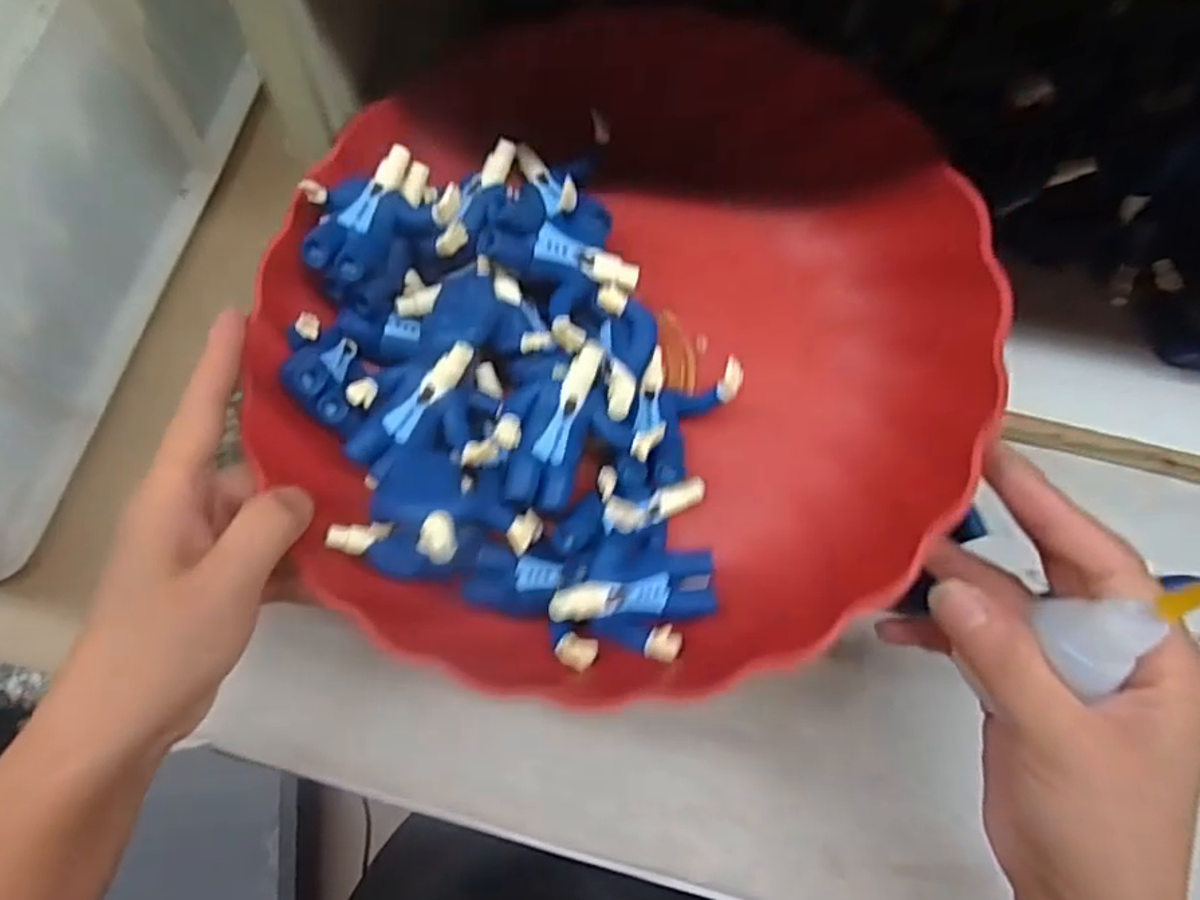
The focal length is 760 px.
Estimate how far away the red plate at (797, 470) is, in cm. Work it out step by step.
Edge pixels: (244, 365), (1008, 370)
Real size ≈ 27.2 cm
Size in pixels = √((1008 - 244)² + (370 - 365)²) = 764 px
Depth = focal length × real size / size in pixels = 760 × 27.2 / 764 = 27.1 cm
